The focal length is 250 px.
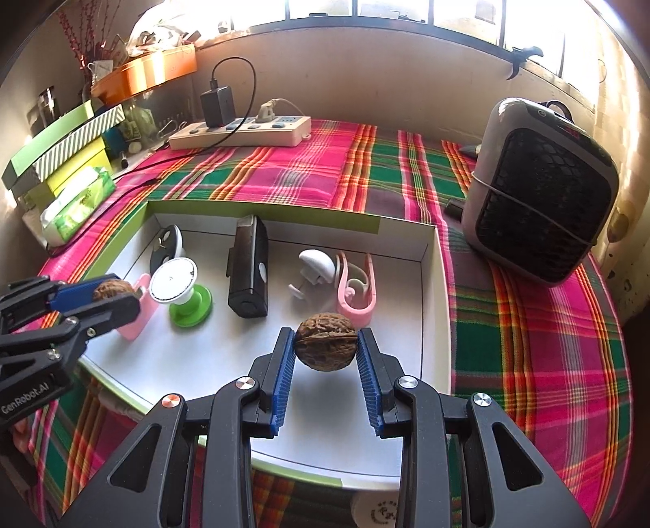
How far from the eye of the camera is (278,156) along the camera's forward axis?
28.8cm

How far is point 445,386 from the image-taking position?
0.09 metres

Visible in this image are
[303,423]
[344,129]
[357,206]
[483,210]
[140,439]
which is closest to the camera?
[140,439]

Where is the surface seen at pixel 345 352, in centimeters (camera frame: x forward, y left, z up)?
(10.8, -1.0, -3.6)

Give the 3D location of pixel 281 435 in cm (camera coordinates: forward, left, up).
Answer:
(10.5, 2.1, -8.2)

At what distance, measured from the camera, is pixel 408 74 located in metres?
0.33

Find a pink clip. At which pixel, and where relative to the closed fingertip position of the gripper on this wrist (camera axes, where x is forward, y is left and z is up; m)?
[358,291], offset (0.014, -0.019, 0.026)

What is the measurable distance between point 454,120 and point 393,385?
1.597 feet

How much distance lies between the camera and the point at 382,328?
14.2cm

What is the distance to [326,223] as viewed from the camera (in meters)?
0.16

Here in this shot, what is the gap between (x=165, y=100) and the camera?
37.2 centimetres

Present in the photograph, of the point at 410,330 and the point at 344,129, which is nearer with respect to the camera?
the point at 410,330

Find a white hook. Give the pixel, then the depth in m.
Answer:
(315, 266), 0.145 m

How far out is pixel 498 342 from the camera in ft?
0.43

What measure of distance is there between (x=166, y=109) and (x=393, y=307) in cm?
59.9

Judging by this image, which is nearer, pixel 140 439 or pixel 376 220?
pixel 140 439

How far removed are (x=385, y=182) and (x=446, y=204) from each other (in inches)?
2.69

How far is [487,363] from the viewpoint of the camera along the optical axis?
0.12 metres

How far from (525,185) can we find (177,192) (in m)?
0.34
